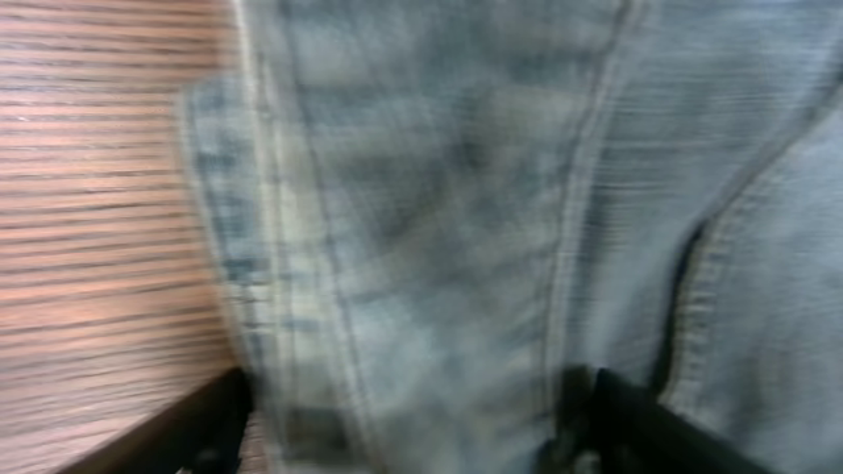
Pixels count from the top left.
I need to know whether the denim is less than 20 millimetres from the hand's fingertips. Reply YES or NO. NO
